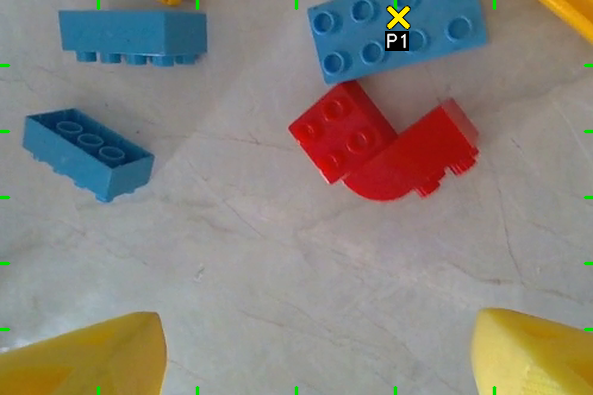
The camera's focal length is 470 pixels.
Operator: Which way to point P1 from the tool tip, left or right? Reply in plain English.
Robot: The side of the gripper that point P1 is on is the right.
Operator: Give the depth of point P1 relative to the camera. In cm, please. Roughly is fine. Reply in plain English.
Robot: Looking through the camera, point P1 is about 17 centimetres away.
